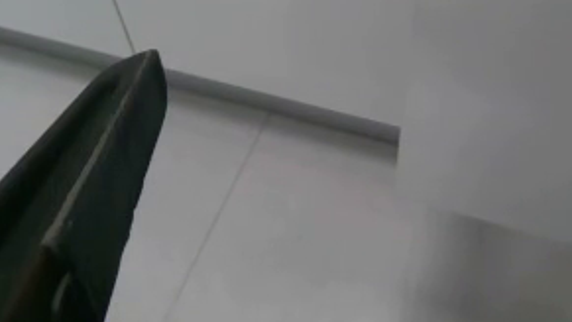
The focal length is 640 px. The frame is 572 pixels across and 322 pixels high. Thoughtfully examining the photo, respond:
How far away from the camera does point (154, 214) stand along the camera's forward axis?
81.5cm

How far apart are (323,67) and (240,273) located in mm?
261

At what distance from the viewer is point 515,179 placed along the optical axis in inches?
14.53

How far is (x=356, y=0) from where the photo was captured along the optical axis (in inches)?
23.46

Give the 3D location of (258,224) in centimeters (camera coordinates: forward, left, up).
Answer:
(80.5, 3.1, -7.7)

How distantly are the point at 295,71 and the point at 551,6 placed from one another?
0.459m

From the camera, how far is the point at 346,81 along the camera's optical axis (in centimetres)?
69.2

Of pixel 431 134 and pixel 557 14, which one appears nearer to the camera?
pixel 557 14

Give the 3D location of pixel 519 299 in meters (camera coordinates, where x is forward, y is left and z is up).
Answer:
(0.730, -0.271, -0.160)

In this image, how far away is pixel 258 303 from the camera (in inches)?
29.55

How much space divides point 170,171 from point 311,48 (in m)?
0.279

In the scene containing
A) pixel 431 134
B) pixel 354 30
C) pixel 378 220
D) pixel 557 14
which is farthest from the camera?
pixel 378 220

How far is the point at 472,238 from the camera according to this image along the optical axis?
772 millimetres

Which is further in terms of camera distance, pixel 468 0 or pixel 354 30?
pixel 354 30

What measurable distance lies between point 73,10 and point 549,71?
2.001 feet

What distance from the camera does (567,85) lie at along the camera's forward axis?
29.6 cm

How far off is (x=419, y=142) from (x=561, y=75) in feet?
0.327

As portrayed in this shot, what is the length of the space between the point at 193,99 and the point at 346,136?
21.7 centimetres

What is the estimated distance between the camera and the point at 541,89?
30.4 centimetres

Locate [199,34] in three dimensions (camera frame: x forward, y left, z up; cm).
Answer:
(71.3, 9.4, 14.1)

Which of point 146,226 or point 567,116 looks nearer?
point 567,116

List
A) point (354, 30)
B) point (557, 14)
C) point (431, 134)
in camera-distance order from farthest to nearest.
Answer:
1. point (354, 30)
2. point (431, 134)
3. point (557, 14)

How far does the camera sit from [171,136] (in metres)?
0.878
